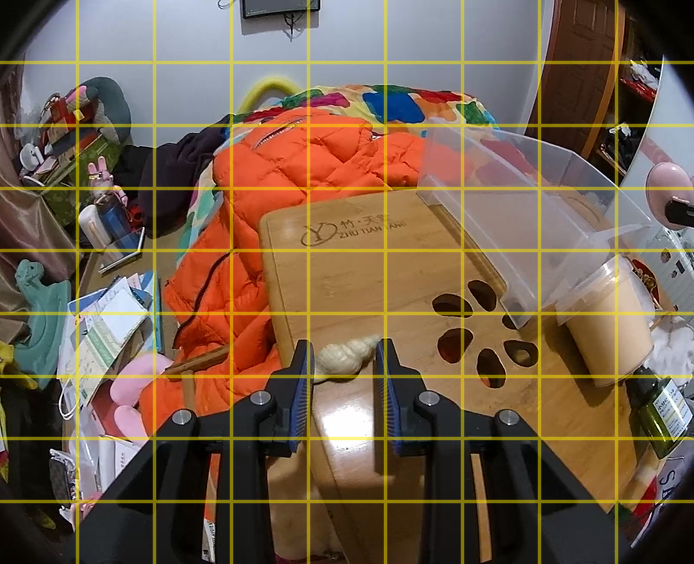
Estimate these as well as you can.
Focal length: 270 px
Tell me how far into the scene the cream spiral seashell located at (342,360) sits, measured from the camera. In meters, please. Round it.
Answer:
0.12 metres
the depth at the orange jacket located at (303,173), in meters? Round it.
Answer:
0.29 metres
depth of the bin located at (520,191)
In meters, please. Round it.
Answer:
0.13 metres
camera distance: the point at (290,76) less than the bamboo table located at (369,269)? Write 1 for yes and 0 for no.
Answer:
0
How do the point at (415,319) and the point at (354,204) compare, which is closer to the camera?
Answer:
The point at (415,319)
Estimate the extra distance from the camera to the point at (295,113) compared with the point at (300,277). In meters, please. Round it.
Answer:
0.19 metres
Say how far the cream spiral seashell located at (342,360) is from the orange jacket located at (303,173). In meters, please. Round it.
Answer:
0.24 metres
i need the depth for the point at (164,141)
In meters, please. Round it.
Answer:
1.18 metres
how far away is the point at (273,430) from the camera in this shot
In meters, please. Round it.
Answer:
0.07 metres
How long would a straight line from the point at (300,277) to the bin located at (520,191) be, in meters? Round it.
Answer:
0.15 metres
